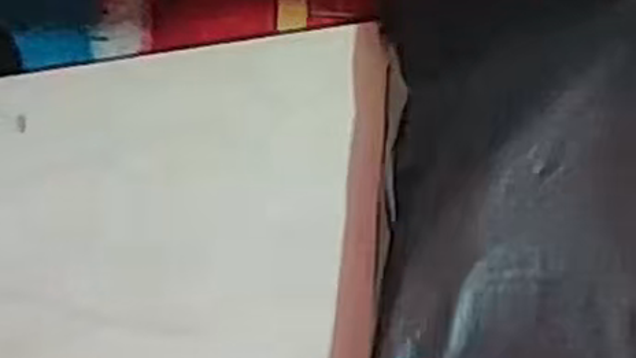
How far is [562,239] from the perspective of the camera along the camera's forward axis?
0.580 meters

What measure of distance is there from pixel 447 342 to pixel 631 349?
0.365 ft

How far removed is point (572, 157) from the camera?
0.593m

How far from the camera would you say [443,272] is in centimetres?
58.2

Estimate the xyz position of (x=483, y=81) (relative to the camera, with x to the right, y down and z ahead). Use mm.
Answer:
(106, -63, 628)

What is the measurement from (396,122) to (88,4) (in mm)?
655

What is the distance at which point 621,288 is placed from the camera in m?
0.571

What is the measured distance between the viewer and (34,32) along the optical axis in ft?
3.782

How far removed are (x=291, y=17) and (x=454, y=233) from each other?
63.8 cm

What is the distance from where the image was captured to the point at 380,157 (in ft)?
2.101

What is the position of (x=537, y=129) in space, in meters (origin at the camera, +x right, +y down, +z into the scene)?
(0.137, -0.031, 0.604)

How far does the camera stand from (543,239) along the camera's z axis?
581 millimetres

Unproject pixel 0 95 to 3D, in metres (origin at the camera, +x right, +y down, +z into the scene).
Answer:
(-0.210, -0.055, 0.715)

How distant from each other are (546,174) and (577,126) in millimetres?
38

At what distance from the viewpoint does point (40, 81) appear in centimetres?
71.8

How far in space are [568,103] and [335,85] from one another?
0.168 metres

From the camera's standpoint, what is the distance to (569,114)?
60.4cm

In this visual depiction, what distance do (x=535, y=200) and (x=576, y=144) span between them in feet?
0.149
